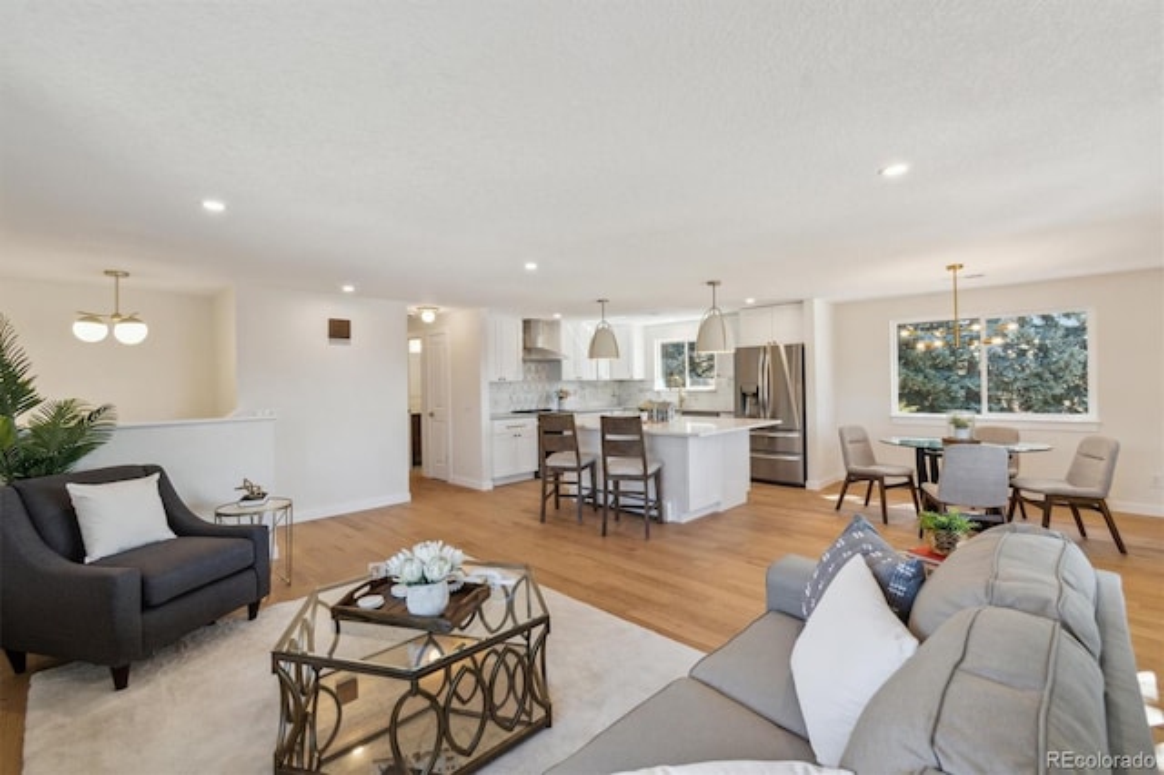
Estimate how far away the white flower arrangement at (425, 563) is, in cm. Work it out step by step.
Edge pixels: (383, 567), (467, 557)
Real span ≈ 32.1 cm
Span in the image = √((467 − 383)² + (567 − 557)²) = 85 px
Focal length ≈ 530 px
Depth = focal length × real span ÷ span in the image = 530 × 32.1 ÷ 85 = 200.2 cm
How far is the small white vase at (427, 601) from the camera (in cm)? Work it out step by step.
Edge pixels: (404, 597), (449, 597)
Real span ≈ 17.2 cm
Span in the image = 449 − 404 = 45 px
Depth = focal length × real span ÷ span in the image = 530 × 17.2 ÷ 45 = 202.6 cm
